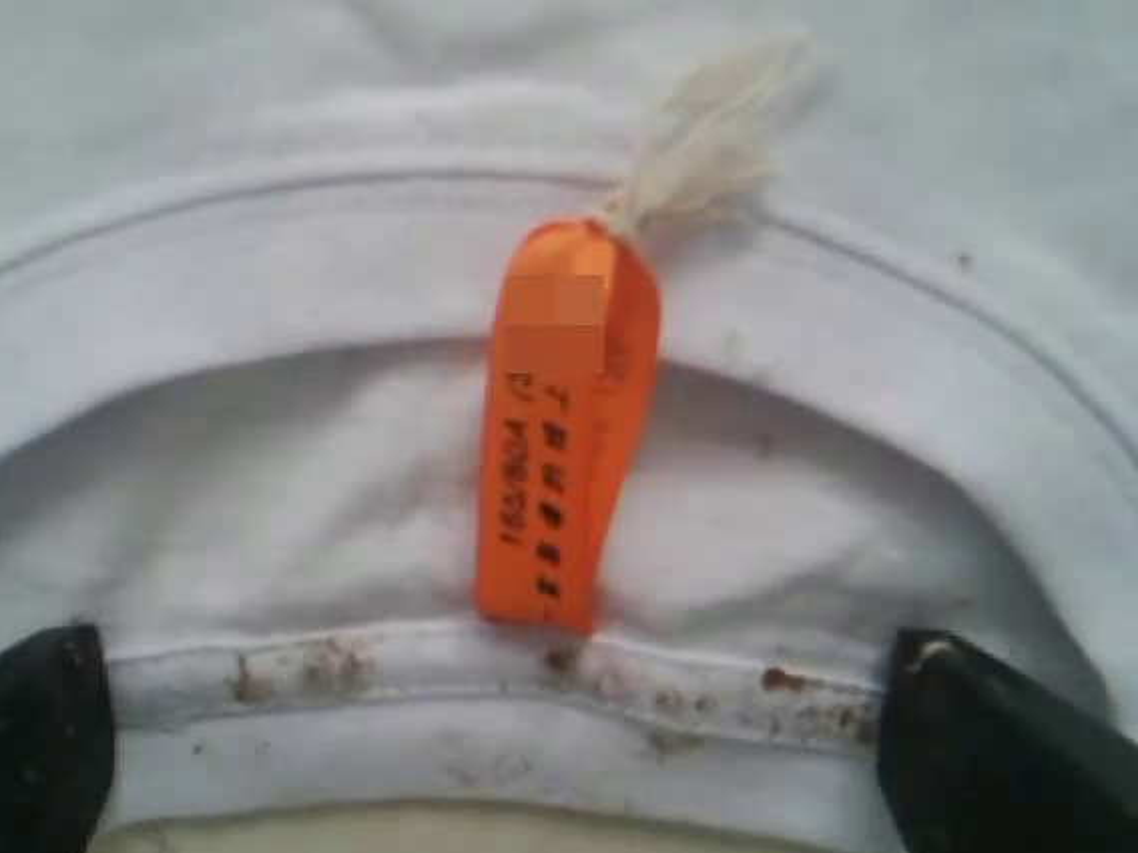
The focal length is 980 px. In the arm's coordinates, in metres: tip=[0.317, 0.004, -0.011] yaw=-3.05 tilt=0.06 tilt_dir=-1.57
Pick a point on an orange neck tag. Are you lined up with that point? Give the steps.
Orange neck tag: pixel (579, 316)
Going straight down, the gripper lands at: (505, 679)
Offset right in the image: about 0.007 m
Offset up in the image: about 0.048 m
Image right, in the arm's axes = (cos(yaw), sin(yaw)) = (cos(-3.05), sin(-3.05)) = (-0.996, -0.091)
Image up, in the arm's axes = (-sin(yaw), cos(yaw)) = (0.091, -0.996)
Move = offset right * image right + offset up * image up = 0.007 * (-0.996, -0.091) + 0.048 * (0.091, -0.996) = (-0.003, -0.048) m
Goal = tip + move = (0.317, 0.004) + (-0.003, -0.048) = (0.314, -0.044) m
Length of the move = sqrt((-0.003)^2 + (-0.048)^2) = 0.048 m
Lined up (within 0.02 m)? 0.048 >= 0.02, so no
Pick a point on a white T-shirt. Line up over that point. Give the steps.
White T-shirt: pixel (181, 249)
Going straight down, the gripper lands at: (505, 679)
Offset right in the image: about -0.037 m
Offset up in the image: about 0.053 m
Image right, in the arm's axes = (cos(yaw), sin(yaw)) = (cos(-3.05), sin(-3.05)) = (-0.996, -0.091)
Image up, in the arm's axes = (-sin(yaw), cos(yaw)) = (0.091, -0.996)
Move = offset right * image right + offset up * image up = -0.037 * (-0.996, -0.091) + 0.053 * (0.091, -0.996) = (0.042, -0.049) m
Goal = tip + move = (0.317, 0.004) + (0.042, -0.049) = (0.359, -0.045) m
Length of the move = sqrt(0.042^2 + (-0.049)^2) = 0.065 m
Lined up before moving (within 0.02 m)? 0.065 >= 0.02, so no
